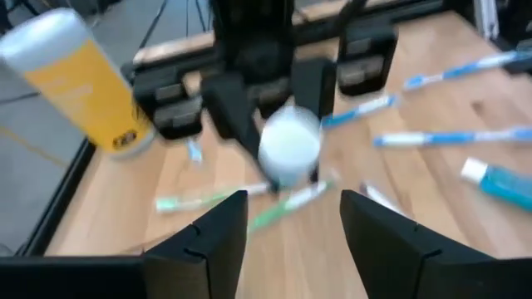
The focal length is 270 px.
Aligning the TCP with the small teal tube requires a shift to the right.
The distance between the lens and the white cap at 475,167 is 29.5 centimeters.
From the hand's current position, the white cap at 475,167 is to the right.
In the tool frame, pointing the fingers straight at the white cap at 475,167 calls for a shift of 21.9 centimeters to the right and 6.1 centimeters down.
